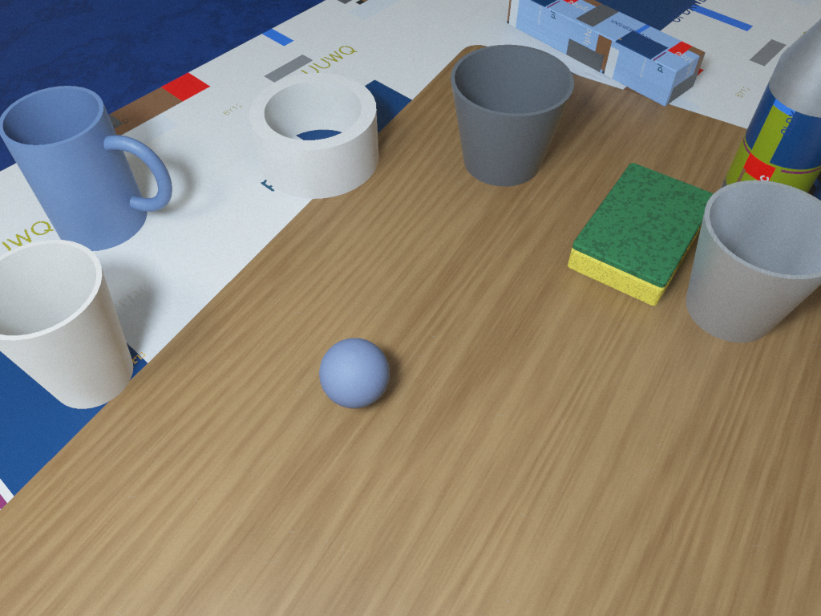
Question: What's the spatial distance between point x=689, y=232 and the mug at pixel x=81, y=166?
Answer: Around 418 millimeters, point to point.

Question: Under 1000 millimeters from the camera, the box at pixel x=612, y=45? Answer yes or no.
Answer: yes

Question: Of the sponge at pixel x=640, y=233 and point x=661, y=519, which sits deeper in the scene?
Answer: The sponge at pixel x=640, y=233 lies farther out.

Question: The mug at pixel x=81, y=166 is further than point x=333, y=549 by how much?
Answer: Approximately 83 millimeters.

Question: I'd like the distance from the camera to point x=108, y=372.
Answer: 417 millimeters.

Question: Estimate the distance between the camera and point x=689, y=232.
Answer: Roughly 487 millimeters from the viewpoint.

